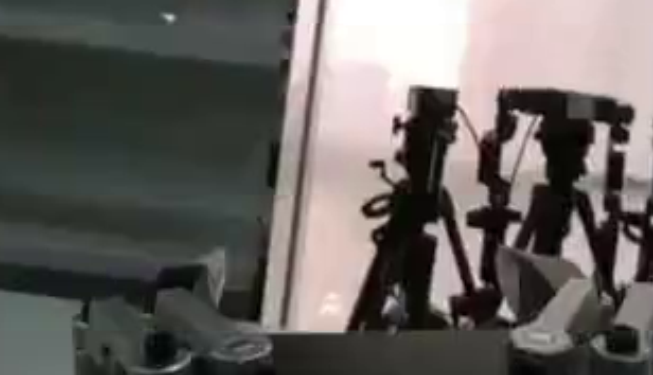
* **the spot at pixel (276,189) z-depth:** 1.0 metres
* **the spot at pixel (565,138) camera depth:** 1.3 metres
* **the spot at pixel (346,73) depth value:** 1.6 metres
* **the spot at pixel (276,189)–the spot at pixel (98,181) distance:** 0.6 metres
